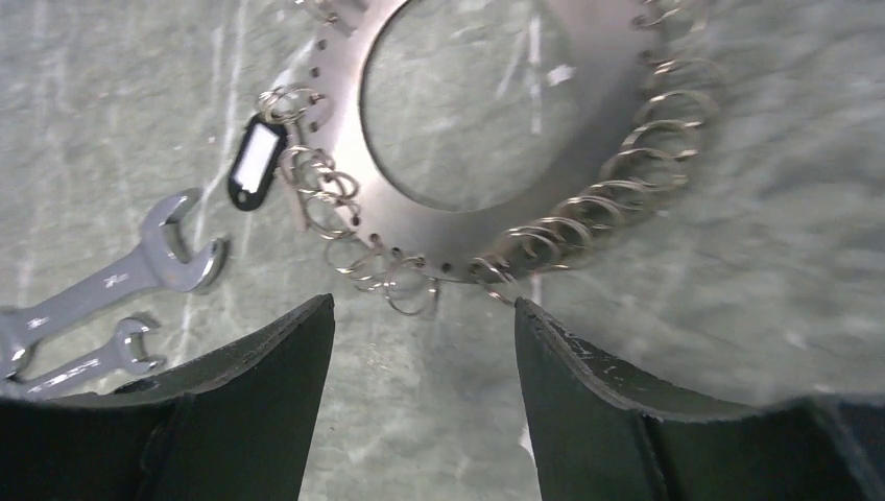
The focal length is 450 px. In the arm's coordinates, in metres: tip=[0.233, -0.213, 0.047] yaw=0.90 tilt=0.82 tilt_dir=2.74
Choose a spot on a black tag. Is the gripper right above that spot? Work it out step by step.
Black tag: pixel (262, 145)
Spot straight below the gripper: (451, 287)
Error right in the picture ≈ -0.091 m
Error up in the picture ≈ 0.060 m
Picture right, in the arm's axes = (cos(yaw), sin(yaw)) = (cos(0.90), sin(0.90)) = (0.622, 0.783)
Picture up, in the arm's axes = (-sin(yaw), cos(yaw)) = (-0.783, 0.622)
Move = error right × picture right + error up × picture up = -0.091 × (0.622, 0.783) + 0.060 × (-0.783, 0.622) = (-0.104, -0.034) m
Target = tip + move = (0.233, -0.213) + (-0.104, -0.034) = (0.129, -0.247) m
Distance to move = √((-0.104)² + (-0.034)²) = 0.109 m
Lined up (within 0.02 m)? 0.109 ≥ 0.02, so no
